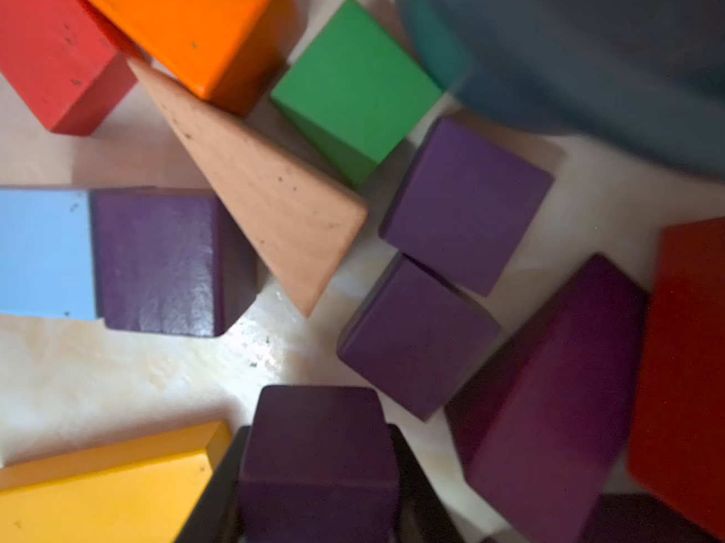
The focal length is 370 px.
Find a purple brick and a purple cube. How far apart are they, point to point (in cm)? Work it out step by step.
Purple brick: pixel (472, 194), depth ≈ 8.6 cm
Purple cube: pixel (419, 333), depth ≈ 9.3 cm
Gap in the image plane ≈ 3.3 cm
Depth gap = 9.3 − 8.6 = 0.7 cm
Distance = √(gap in the image plane² + depth gap²) = √(3.3² + 0.7²) = 3.4 cm
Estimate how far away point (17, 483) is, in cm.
11.8
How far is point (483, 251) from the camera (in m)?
0.09
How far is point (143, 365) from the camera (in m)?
0.12
